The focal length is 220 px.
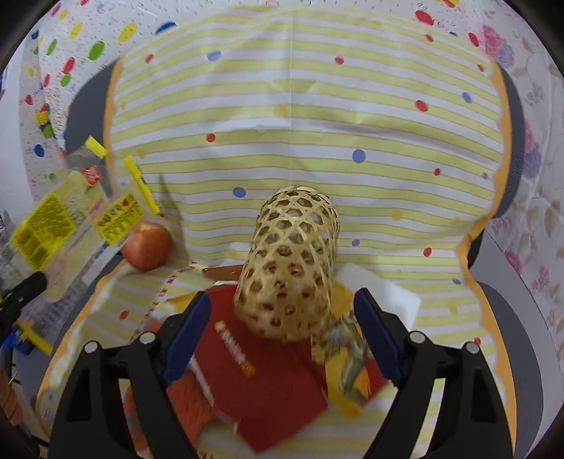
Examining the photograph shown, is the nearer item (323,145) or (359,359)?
(359,359)

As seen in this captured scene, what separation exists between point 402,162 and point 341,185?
74 mm

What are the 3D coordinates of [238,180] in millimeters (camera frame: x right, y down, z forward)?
(-47, -63, 229)

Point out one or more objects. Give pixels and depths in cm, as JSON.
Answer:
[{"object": "woven bamboo basket", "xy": [291, 262], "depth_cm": 14.7}, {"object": "yellow packet", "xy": [347, 368], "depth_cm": 14.3}, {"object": "red packet", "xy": [261, 380], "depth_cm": 13.6}, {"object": "orange glove", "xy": [176, 399], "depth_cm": 12.0}]

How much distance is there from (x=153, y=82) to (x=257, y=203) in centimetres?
21.0

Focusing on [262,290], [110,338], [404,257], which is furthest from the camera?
[404,257]

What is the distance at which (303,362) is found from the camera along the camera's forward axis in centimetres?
15.3

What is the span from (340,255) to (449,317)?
17.2cm

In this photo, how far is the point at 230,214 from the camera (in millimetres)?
258

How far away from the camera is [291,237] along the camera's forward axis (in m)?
0.165

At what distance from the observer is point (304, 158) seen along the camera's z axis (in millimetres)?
208

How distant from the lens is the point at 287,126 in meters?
0.192

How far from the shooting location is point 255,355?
0.152 metres

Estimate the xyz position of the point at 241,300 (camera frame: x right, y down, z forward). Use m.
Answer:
(-0.028, 0.044, 0.147)

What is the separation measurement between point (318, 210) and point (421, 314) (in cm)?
17.5

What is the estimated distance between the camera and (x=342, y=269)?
9.24 inches

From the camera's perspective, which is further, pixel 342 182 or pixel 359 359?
pixel 342 182

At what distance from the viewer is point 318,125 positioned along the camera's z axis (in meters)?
0.190
